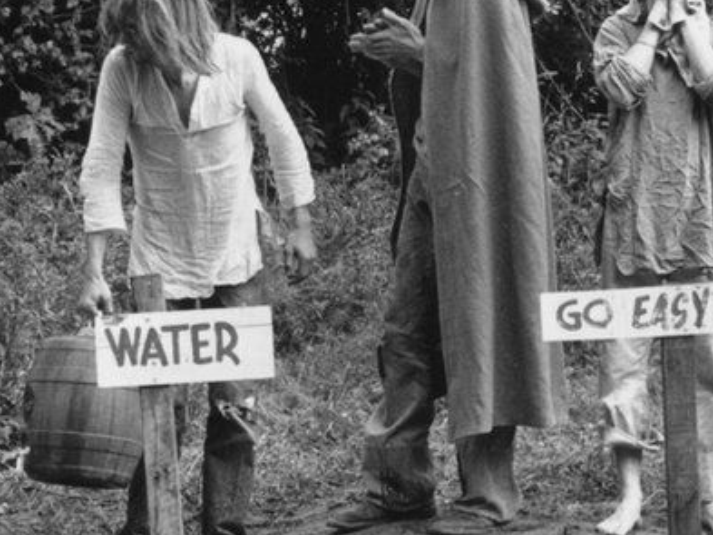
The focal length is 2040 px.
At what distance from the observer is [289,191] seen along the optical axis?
6.08 m

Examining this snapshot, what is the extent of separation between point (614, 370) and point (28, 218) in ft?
12.6

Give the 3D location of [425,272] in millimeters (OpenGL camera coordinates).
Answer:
(218, -17, -6496)

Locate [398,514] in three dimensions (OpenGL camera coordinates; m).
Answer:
(0.13, -0.79, -6.56)

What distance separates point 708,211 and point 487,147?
2.31 ft

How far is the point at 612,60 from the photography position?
626 cm

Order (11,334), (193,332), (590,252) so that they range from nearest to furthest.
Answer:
(193,332)
(11,334)
(590,252)

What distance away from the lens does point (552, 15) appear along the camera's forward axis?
1070cm

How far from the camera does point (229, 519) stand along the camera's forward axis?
6110mm

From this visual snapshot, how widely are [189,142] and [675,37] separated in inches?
60.3

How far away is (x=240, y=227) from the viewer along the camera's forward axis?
234 inches

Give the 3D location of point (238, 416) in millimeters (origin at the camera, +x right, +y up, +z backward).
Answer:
(-346, -436, -5991)

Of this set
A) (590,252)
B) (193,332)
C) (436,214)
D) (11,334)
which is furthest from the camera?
(590,252)

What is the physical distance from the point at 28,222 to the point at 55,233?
0.18 metres

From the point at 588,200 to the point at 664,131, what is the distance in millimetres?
4144

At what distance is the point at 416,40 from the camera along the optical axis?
21.1 ft

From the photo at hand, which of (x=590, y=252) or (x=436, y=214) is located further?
(x=590, y=252)

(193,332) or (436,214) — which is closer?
(193,332)

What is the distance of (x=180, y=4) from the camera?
587cm

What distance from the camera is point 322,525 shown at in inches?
270

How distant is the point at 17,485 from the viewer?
25.3 feet

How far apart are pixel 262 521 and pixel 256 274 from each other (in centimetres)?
147
